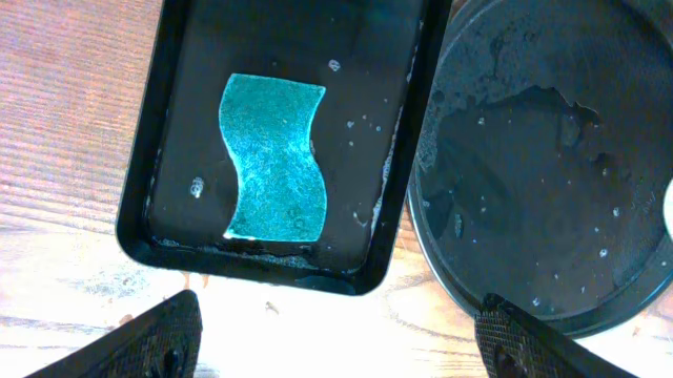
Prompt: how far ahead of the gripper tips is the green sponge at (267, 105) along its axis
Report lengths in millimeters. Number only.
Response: 191

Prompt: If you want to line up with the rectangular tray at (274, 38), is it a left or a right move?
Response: left

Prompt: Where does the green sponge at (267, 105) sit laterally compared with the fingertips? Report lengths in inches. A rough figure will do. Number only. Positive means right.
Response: -2

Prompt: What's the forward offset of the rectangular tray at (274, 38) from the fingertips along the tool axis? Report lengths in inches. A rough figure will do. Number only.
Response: 8

